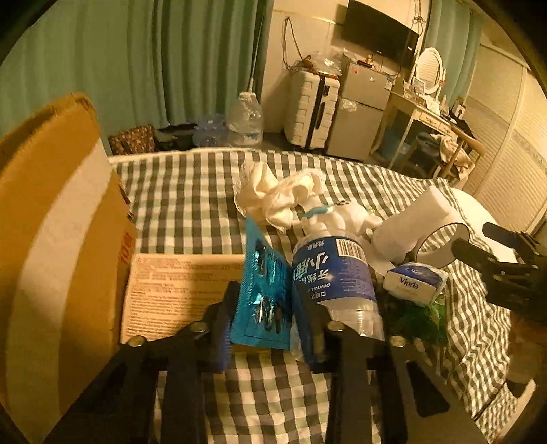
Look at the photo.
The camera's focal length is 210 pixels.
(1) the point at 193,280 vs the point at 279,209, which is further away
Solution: the point at 279,209
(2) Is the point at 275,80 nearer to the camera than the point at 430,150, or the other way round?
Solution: the point at 430,150
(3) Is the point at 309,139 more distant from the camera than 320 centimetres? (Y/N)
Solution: N
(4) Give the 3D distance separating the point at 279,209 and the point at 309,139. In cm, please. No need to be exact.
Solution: 144 centimetres
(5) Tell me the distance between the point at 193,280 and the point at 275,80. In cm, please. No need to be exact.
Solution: 179 centimetres
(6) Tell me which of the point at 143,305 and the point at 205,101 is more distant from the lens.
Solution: the point at 205,101
